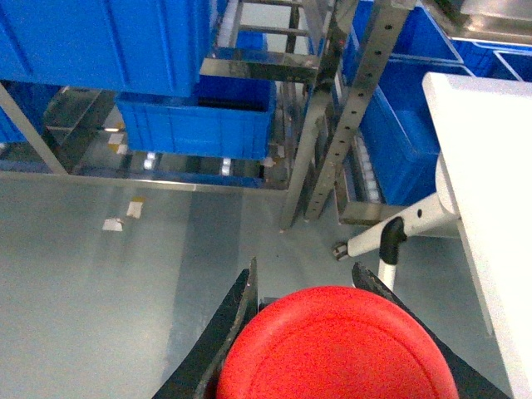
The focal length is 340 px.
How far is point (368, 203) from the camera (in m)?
0.863
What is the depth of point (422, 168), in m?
0.749
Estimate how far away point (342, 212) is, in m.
0.900
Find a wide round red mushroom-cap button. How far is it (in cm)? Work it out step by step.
Pixel: (337, 345)
Opposite edges: (233, 342), (435, 342)
Size in pixels = 435 - 233 = 202 px
Physical size ~ 3.8 cm
Distance = focal length * physical size / size in pixels = 340 * 3.8 / 202 = 6.4 cm
